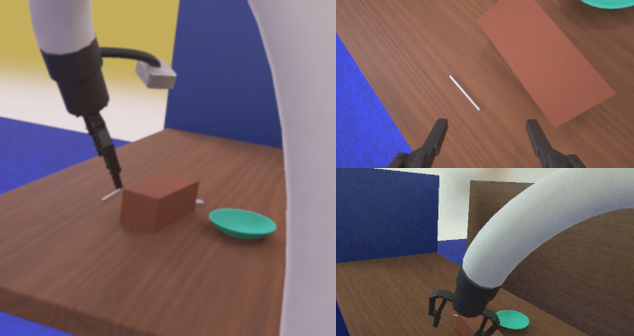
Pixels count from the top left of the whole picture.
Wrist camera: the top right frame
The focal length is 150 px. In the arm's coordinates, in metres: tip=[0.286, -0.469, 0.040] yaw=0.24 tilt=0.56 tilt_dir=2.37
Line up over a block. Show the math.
Block: pixel (544, 60)
Where the gripper would land: (500, 113)
Offset right in the picture: about 0.055 m
Offset up in the picture: about 0.063 m
Picture right, in the arm's axes = (cos(yaw), sin(yaw)) = (cos(0.24), sin(0.24)) = (0.971, 0.238)
Picture up, in the arm's axes = (-sin(yaw), cos(yaw)) = (-0.238, 0.971)
Move = offset right * picture right + offset up * picture up = 0.055 * (0.971, 0.238) + 0.063 * (-0.238, 0.971) = (0.038, 0.074) m
New position = tip + move = (0.286, -0.469) + (0.038, 0.074) = (0.324, -0.395) m
Length of the move = sqrt(0.038^2 + 0.074^2) = 0.083 m
Already lined up (within 0.02 m)? 0.083 >= 0.02, so no
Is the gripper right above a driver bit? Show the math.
Driver bit: pixel (465, 93)
Where the gripper would land: (500, 113)
Offset right in the picture: about -0.055 m
Offset up in the picture: about 0.029 m
Picture right, in the arm's axes = (cos(yaw), sin(yaw)) = (cos(0.24), sin(0.24)) = (0.971, 0.238)
Picture up, in the arm's axes = (-sin(yaw), cos(yaw)) = (-0.238, 0.971)
Move = offset right * picture right + offset up * picture up = -0.055 * (0.971, 0.238) + 0.029 * (-0.238, 0.971) = (-0.060, 0.015) m
New position = tip + move = (0.286, -0.469) + (-0.060, 0.015) = (0.226, -0.454) m
Length of the move = sqrt((-0.060)^2 + 0.015^2) = 0.062 m
Lined up (within 0.02 m)? 0.062 >= 0.02, so no
